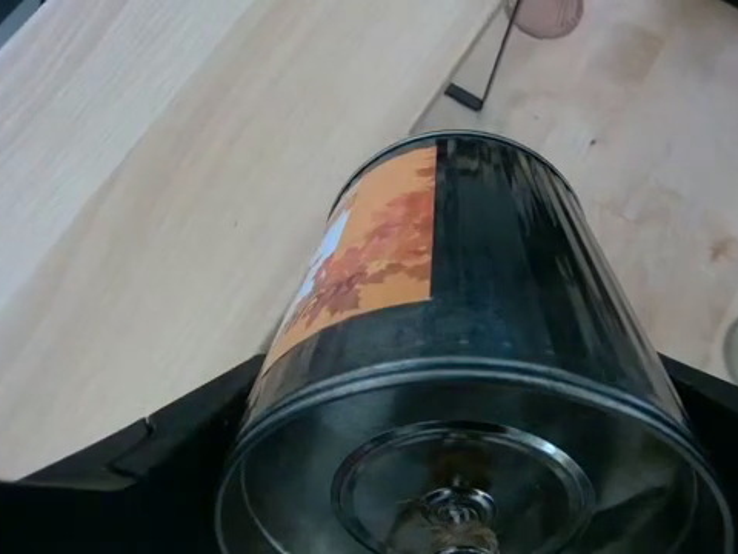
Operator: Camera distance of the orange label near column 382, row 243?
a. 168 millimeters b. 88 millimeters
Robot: b. 88 millimeters
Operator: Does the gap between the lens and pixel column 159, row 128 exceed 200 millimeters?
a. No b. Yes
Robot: b. Yes
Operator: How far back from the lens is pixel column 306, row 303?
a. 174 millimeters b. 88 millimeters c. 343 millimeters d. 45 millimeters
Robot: b. 88 millimeters
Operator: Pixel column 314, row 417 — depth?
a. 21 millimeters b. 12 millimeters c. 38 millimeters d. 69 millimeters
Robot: d. 69 millimeters
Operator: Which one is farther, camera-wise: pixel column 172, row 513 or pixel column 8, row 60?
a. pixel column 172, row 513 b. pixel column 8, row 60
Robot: b. pixel column 8, row 60
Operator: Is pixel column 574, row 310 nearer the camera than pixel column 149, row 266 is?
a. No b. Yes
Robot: b. Yes
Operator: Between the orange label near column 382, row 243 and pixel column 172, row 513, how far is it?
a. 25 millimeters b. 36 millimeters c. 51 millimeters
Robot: c. 51 millimeters
